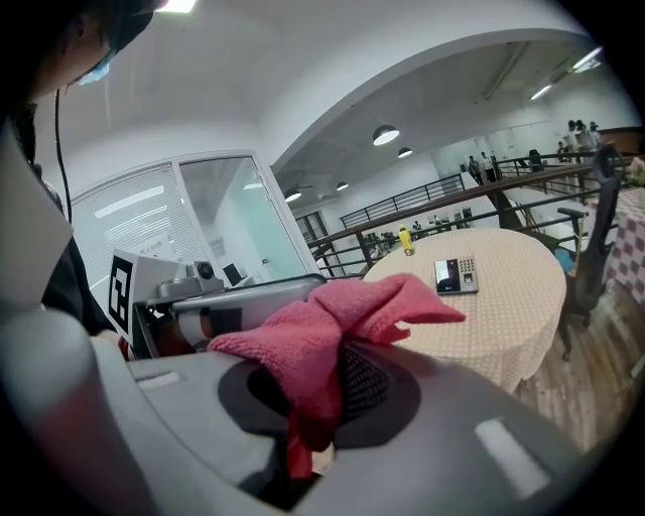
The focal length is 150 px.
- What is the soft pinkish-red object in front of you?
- A cloth
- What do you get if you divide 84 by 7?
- Dividing 84 by 7 gives 12.
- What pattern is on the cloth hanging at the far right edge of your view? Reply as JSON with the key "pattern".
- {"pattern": "checkered"}
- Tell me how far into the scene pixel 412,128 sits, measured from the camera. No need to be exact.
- 4.8 m.
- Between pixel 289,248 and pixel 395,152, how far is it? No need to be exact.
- 8.0 m.
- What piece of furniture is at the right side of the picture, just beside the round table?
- An office chair
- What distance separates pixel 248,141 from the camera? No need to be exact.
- 2.0 m.
